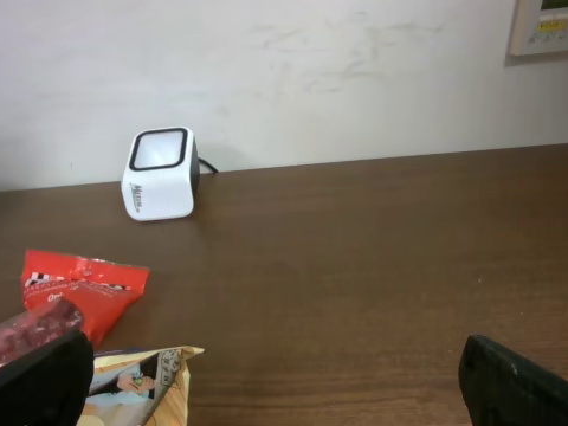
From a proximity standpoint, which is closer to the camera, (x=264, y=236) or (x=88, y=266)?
(x=88, y=266)

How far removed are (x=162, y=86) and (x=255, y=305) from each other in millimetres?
385

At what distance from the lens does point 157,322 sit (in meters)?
0.34

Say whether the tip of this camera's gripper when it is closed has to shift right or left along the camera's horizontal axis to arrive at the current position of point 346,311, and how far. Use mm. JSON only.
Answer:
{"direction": "right", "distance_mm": 57}

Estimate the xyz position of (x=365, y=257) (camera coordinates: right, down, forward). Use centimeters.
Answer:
(8.4, 4.6, 40.4)

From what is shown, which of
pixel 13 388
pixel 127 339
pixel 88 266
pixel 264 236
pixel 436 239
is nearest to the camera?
pixel 13 388

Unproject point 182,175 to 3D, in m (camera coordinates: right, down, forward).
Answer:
(-0.130, -0.048, 0.489)

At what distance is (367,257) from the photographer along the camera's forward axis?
15.89 inches

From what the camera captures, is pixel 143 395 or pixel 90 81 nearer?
pixel 143 395

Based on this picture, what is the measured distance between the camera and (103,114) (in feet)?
1.94

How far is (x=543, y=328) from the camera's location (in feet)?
1.01

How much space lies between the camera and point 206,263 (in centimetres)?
41.8

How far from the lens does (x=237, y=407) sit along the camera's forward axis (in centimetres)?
26.6

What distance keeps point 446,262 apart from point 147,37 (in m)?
0.49

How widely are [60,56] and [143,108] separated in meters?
0.13

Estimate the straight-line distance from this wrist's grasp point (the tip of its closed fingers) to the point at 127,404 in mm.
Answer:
157

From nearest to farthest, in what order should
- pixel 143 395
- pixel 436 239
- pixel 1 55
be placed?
pixel 143 395 → pixel 436 239 → pixel 1 55

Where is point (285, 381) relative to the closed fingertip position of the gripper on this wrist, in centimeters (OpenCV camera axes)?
(0.4, 8.9, 18.6)

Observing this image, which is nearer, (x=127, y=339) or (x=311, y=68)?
(x=127, y=339)

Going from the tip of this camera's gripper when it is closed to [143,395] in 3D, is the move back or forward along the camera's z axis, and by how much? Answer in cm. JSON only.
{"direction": "forward", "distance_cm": 12.0}

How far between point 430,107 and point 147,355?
550 mm

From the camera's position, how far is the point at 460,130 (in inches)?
24.74

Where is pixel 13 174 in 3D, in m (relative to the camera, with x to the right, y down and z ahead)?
(-0.459, -0.065, 0.635)

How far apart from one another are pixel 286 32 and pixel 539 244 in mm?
414

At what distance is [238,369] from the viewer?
0.29 m

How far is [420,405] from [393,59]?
0.48m

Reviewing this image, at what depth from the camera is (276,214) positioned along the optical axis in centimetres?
49.7
